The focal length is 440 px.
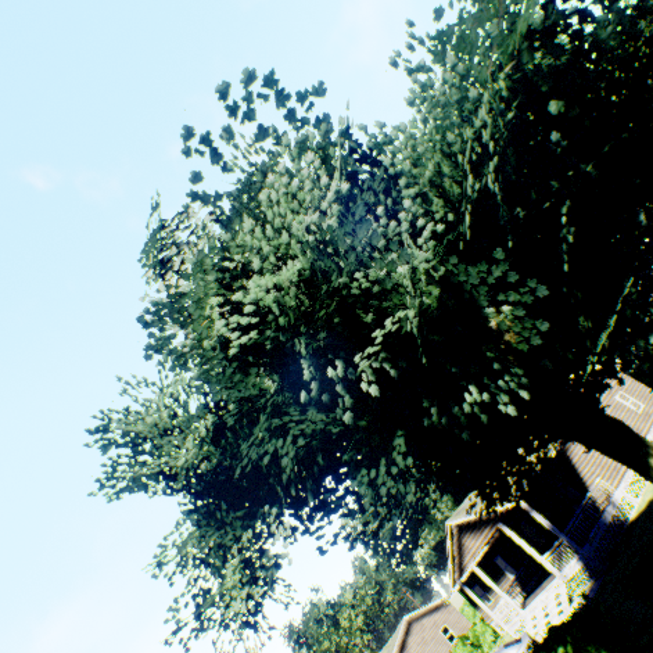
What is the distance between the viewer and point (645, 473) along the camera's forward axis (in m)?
8.68

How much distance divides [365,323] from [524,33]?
3880 millimetres

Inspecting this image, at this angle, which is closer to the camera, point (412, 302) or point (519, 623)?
point (412, 302)

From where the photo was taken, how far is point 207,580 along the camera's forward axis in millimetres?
8657

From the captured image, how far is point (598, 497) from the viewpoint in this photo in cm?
2508

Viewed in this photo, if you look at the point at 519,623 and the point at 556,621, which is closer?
the point at 556,621

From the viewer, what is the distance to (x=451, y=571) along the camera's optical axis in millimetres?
28524

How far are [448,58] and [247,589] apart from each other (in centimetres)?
873

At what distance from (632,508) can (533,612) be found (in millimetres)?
7824

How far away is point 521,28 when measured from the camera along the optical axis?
15.5 ft

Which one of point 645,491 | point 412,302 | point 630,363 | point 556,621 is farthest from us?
point 645,491

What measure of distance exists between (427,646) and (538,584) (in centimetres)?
2355

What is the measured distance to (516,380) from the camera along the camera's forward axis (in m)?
5.28

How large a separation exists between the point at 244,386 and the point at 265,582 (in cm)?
417

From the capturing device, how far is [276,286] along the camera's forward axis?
6.05 metres

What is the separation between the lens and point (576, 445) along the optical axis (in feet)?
85.2

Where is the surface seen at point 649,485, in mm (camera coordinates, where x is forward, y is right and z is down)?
(23851, 17170, 8395)

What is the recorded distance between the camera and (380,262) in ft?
17.1

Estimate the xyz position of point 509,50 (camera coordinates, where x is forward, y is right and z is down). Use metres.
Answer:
(4.96, 2.11, -3.20)

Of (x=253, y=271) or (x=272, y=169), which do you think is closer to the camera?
(x=253, y=271)

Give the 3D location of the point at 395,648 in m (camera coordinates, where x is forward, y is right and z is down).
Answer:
(44.39, 6.69, 30.93)

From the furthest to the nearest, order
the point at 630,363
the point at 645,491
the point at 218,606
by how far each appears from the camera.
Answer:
the point at 645,491, the point at 630,363, the point at 218,606

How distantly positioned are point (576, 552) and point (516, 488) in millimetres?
16478
